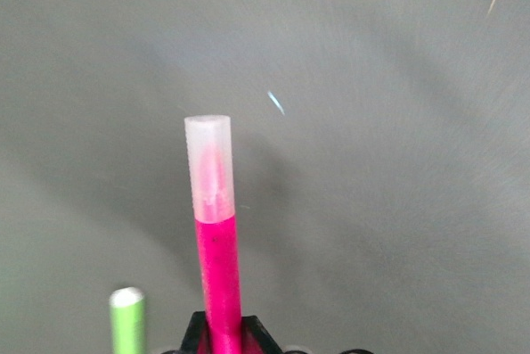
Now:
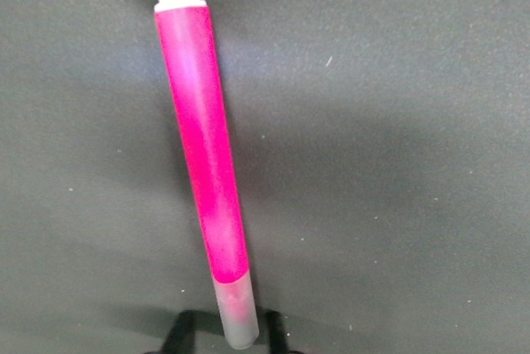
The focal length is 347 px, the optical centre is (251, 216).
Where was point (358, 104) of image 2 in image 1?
out of view
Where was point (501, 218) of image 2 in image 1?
out of view
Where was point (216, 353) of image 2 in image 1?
out of view
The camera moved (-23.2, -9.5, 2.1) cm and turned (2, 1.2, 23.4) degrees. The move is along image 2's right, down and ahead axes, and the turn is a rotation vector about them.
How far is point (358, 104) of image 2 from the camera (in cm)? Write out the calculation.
In image 1: out of view, so can't triangulate
Depth by eye ≈ 11.2 cm
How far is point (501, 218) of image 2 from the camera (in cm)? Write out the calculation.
In image 1: out of view, so can't triangulate
Depth by eye ≈ 12.8 cm
